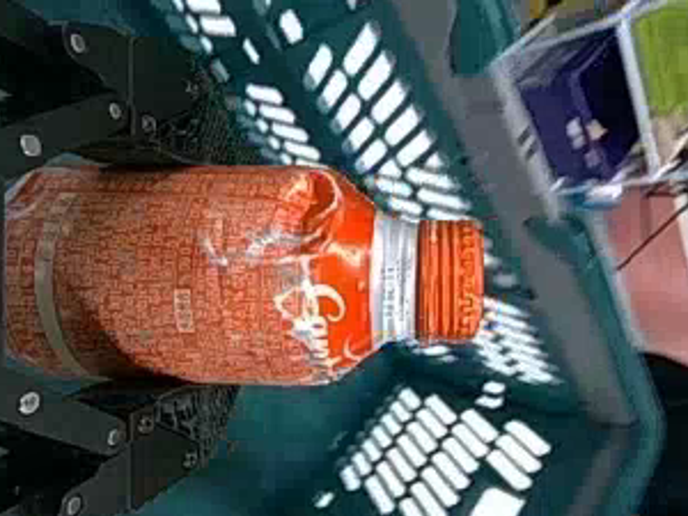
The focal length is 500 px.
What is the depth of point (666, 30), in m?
1.388
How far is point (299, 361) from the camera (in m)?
0.131
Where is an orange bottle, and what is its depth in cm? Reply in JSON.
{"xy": [232, 276], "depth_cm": 12.6}
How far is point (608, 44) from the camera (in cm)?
153.0
